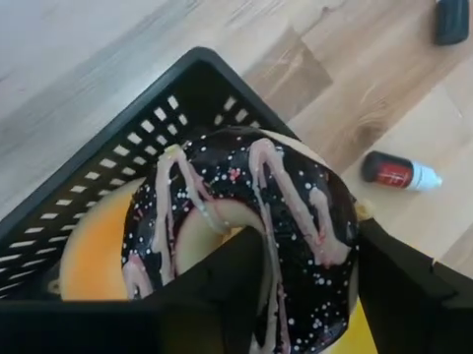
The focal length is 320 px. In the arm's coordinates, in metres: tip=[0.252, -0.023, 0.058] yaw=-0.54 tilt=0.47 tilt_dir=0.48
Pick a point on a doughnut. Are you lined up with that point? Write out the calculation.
Doughnut: pixel (243, 178)
Going straight down, the gripper lands at: (309, 235)
Gap right in the picture ≈ -0.025 m
Gap up in the picture ≈ 0.018 m
Picture right, in the arm's axes = (cos(yaw), sin(yaw)) = (cos(-0.54), sin(-0.54)) = (0.858, -0.514)
Picture up, in the arm's axes = (-sin(yaw), cos(yaw)) = (0.514, 0.858)
Move = gap right × picture right + gap up × picture up = -0.025 × (0.858, -0.514) + 0.018 × (0.514, 0.858) = (-0.012, 0.028) m
Target = tip + move = (0.252, -0.023) + (-0.012, 0.028) = (0.240, 0.005) m
Length of the move = √((-0.012)² + 0.028²) = 0.030 m
Lined up (within 0.02 m)? 0.030 ≥ 0.02, so no
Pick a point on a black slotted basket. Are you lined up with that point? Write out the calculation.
Black slotted basket: pixel (200, 98)
Going straight down, the gripper lands at: (309, 235)
Gap right in the picture ≈ -0.036 m
Gap up in the picture ≈ 0.053 m
Picture right, in the arm's axes = (cos(yaw), sin(yaw)) = (cos(-0.54), sin(-0.54)) = (0.858, -0.514)
Picture up, in the arm's axes = (-sin(yaw), cos(yaw)) = (0.514, 0.858)
Move = gap right × picture right + gap up × picture up = -0.036 × (0.858, -0.514) + 0.053 × (0.514, 0.858) = (-0.004, 0.064) m
Target = tip + move = (0.252, -0.023) + (-0.004, 0.064) = (0.248, 0.041) m
Length of the move = √((-0.004)² + 0.064²) = 0.064 m
Lined up (within 0.02 m)? 0.064 ≥ 0.02, so no
